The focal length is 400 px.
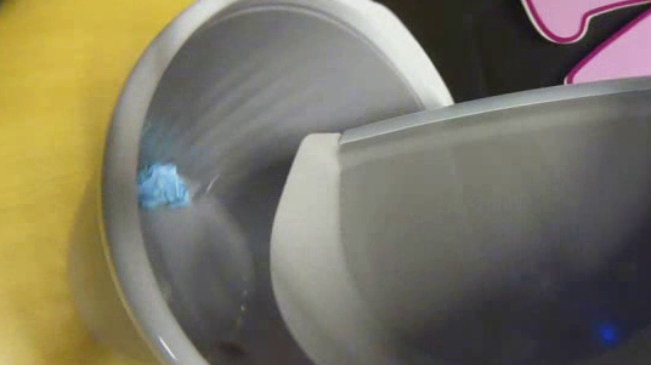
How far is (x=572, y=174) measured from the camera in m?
0.14

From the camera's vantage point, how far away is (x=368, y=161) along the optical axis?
0.647ft

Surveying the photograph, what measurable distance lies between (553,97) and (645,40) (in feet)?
0.72

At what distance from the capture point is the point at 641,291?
0.10 meters

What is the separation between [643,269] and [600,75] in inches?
10.22

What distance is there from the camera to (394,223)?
0.18 m

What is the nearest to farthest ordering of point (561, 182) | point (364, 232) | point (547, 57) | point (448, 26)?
point (561, 182) → point (364, 232) → point (547, 57) → point (448, 26)

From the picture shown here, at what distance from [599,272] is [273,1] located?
192 millimetres

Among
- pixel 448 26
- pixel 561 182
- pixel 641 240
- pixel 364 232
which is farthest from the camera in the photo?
pixel 448 26

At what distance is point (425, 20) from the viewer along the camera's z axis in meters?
0.41

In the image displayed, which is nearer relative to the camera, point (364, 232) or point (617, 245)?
point (617, 245)

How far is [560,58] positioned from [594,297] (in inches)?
11.46

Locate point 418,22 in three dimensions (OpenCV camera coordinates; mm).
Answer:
(90, -216, 422)

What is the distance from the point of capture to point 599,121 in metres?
0.13

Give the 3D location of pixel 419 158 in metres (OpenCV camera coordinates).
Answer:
(0.044, -0.013, 0.181)

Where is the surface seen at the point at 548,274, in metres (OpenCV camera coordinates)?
(0.085, 0.041, 0.129)

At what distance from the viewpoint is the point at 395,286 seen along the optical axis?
0.544 ft

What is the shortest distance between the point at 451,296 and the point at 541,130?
92 millimetres

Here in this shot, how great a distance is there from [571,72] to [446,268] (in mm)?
273

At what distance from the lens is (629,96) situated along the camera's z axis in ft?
0.42

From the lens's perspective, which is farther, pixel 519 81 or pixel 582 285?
pixel 519 81

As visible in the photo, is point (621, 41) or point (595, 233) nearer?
point (595, 233)

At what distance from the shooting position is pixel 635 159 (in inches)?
4.70
